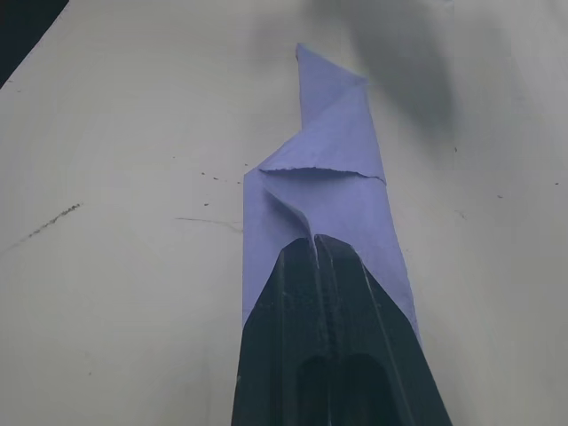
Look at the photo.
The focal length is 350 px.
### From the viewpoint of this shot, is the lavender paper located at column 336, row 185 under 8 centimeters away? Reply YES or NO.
NO

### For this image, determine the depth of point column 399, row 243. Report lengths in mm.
approx. 112 millimeters

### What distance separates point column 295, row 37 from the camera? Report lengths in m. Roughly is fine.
approx. 0.16 meters

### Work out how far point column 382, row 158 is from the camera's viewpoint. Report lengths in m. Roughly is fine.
approx. 0.13 meters

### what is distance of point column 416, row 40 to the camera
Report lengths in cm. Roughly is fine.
approx. 17 centimeters

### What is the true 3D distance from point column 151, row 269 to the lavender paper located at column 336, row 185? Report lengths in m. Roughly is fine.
approx. 0.06 meters

